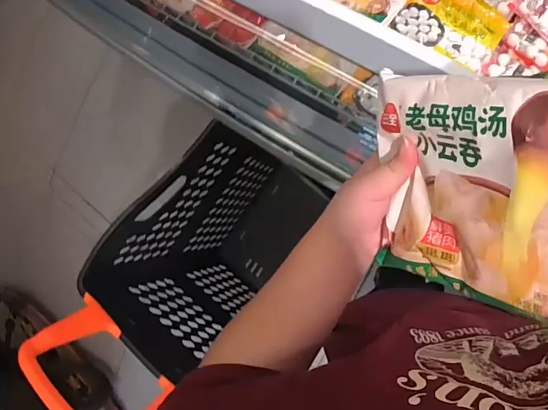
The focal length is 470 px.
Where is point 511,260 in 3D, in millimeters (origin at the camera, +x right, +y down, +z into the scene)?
(131, 34, 240)

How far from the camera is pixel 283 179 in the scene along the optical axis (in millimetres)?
1313

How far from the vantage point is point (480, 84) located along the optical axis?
247 millimetres

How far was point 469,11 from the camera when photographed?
2.489 ft

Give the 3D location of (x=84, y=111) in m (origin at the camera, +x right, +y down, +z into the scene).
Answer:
(-0.724, -0.303, 1.616)

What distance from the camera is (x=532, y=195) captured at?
8.78 inches

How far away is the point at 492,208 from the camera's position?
0.808 ft

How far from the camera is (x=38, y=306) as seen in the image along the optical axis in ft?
4.952

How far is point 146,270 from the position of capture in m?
1.025

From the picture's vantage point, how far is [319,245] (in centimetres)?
35.3

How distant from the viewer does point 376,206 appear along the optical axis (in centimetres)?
33.6
